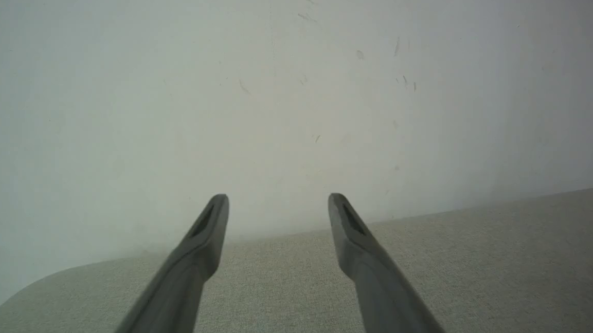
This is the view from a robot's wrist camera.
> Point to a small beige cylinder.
Small beige cylinder not found
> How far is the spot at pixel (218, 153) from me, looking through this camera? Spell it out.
Eighteen inches
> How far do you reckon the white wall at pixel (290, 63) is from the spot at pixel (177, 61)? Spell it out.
Seven inches
